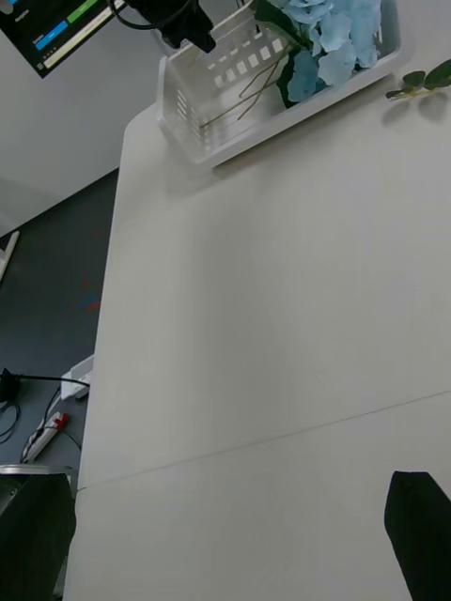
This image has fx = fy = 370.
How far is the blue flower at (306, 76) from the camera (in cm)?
52.4
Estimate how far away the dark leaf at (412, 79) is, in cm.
45.8
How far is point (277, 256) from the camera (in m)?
0.458
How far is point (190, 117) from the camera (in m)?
0.677
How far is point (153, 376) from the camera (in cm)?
45.7
